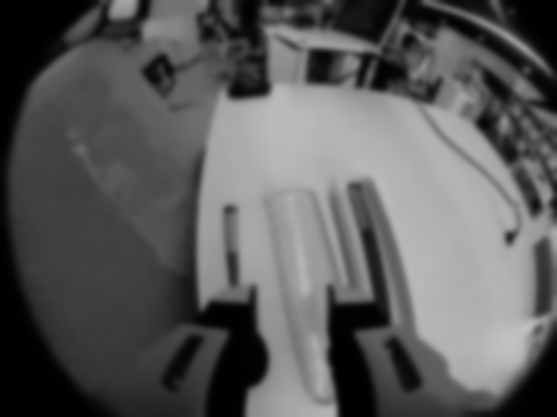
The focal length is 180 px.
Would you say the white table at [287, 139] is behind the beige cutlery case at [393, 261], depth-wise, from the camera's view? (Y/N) Y
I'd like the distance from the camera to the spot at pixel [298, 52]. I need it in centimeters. 135.3
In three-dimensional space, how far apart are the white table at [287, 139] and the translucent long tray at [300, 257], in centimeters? 18.4
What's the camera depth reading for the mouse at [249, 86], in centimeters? 34.1
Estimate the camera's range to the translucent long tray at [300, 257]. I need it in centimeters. 18.0
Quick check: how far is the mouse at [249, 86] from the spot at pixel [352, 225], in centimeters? 35.5
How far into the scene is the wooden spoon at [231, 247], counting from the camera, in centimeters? 18.0
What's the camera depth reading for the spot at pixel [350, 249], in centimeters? 17.8
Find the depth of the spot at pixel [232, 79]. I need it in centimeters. 223.0
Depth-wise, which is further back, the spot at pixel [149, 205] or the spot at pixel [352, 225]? spot at pixel [352, 225]
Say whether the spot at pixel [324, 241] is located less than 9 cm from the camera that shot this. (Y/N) N
